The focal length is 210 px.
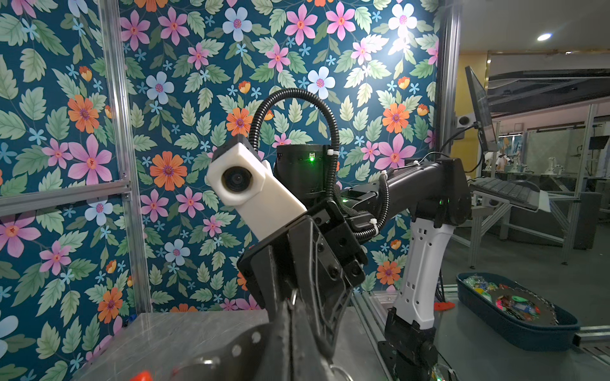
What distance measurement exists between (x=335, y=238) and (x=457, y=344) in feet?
2.071

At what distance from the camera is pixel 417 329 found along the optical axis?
417mm

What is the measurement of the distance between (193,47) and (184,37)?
0.039m

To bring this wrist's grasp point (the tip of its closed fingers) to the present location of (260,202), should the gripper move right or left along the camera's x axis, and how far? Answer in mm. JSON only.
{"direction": "left", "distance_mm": 26}

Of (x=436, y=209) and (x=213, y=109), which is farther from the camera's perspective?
(x=213, y=109)

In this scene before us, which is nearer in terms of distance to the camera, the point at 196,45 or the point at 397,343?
the point at 397,343

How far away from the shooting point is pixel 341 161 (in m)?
0.714

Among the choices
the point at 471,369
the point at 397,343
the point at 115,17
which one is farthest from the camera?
the point at 115,17

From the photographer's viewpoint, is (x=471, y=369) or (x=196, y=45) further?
(x=196, y=45)

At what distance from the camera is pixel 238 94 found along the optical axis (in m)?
0.678

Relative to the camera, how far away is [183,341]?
585 millimetres

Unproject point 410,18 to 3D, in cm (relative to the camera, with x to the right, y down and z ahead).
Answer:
(36.4, -50.3, 65.6)

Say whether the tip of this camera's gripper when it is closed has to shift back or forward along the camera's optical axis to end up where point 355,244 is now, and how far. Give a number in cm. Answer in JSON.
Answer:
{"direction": "forward", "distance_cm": 8.8}

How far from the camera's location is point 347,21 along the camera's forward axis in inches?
25.78

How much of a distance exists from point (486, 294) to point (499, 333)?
0.103 metres

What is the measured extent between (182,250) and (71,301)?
0.922 ft

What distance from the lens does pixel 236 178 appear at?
0.510ft

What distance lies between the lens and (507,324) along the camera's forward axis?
543 mm

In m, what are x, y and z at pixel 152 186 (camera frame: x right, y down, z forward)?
(-0.466, -0.020, 0.711)

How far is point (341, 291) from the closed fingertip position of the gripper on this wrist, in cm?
7.3

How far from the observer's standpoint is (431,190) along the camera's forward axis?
37.0 centimetres

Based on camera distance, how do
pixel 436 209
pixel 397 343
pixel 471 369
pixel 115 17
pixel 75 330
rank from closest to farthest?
1. pixel 436 209
2. pixel 397 343
3. pixel 471 369
4. pixel 75 330
5. pixel 115 17

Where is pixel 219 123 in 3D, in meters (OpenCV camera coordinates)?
(-0.237, -0.211, 0.689)

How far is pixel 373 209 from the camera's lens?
0.942 ft

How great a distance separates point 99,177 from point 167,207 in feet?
0.636

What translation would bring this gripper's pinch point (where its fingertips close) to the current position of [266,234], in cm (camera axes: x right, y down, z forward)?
(-2.4, -1.5, 10.3)

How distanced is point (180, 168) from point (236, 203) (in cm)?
64.2
